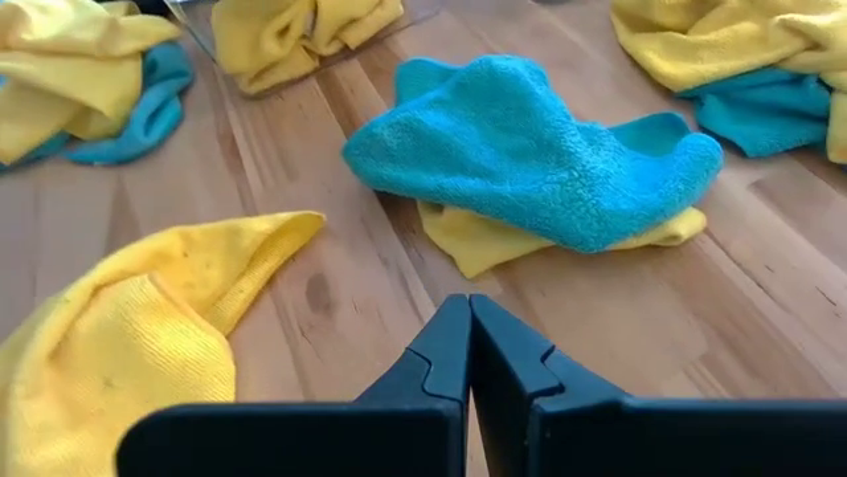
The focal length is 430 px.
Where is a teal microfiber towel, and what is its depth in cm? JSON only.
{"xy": [481, 146], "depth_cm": 27.8}
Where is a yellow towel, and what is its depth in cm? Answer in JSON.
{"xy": [115, 355], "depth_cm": 24.2}
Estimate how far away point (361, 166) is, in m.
0.295
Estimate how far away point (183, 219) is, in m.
0.342
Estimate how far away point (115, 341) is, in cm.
24.3
